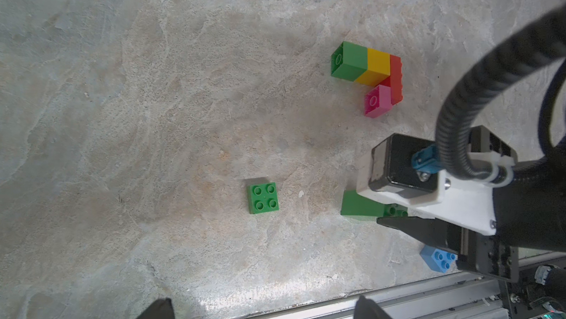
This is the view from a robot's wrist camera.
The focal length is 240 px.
Is the gap between the gripper fingertips and the pink brick at [377, 101] larger than 130 mm, measured in a straight line?
A: No
B: Yes
B: Yes

To line up with the long red brick at [395, 77], should the gripper sidestep left or right?
A: right
B: left
A: right

Is 400 mm of forward travel enough to carry the fingertips beyond the point where they line up with the long red brick at [395, 77]?
A: Yes
B: No
A: Yes

Gripper should avoid the long red brick at [395, 77]. Up or down in the image?
A: down
B: up
A: down

